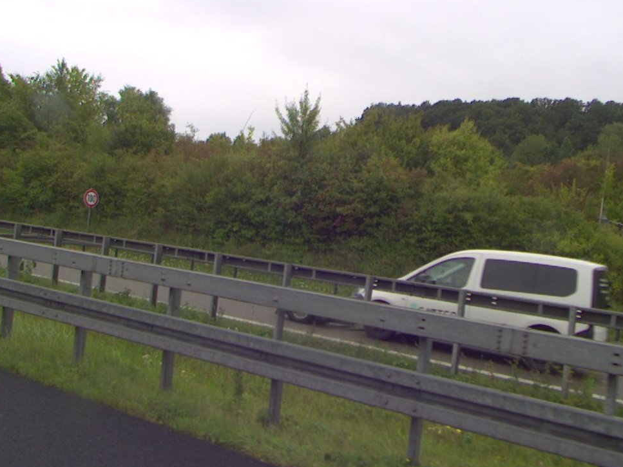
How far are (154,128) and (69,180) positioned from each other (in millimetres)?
5615

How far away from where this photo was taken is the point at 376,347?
10.0 meters

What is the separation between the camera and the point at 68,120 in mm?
39443

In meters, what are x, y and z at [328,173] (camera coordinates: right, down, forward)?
(0.70, -2.31, 25.66)

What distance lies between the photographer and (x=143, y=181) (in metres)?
31.8

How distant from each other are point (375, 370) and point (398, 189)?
15.9 meters

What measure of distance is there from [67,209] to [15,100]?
12.1 metres

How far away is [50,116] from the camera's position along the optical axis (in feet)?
132

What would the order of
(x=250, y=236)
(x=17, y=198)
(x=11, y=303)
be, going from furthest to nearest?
1. (x=17, y=198)
2. (x=250, y=236)
3. (x=11, y=303)

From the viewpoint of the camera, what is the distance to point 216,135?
4645 cm

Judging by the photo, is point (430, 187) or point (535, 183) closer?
point (430, 187)

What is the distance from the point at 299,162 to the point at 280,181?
156 centimetres

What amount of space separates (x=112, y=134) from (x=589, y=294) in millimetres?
36185

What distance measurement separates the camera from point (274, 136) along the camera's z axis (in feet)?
90.7

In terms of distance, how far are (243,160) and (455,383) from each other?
21.8m

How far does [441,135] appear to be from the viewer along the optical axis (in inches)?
1084

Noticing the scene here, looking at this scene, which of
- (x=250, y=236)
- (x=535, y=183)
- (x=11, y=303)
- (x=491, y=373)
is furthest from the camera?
(x=535, y=183)

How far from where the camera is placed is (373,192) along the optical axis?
2367 centimetres

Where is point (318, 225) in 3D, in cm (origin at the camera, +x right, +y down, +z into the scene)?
(27, -32, 2514)

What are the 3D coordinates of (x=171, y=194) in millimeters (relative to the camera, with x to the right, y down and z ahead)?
(-6518, -1705, 29415)

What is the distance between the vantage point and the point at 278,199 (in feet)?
84.4

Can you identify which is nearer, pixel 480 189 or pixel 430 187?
pixel 430 187

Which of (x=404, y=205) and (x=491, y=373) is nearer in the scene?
(x=491, y=373)
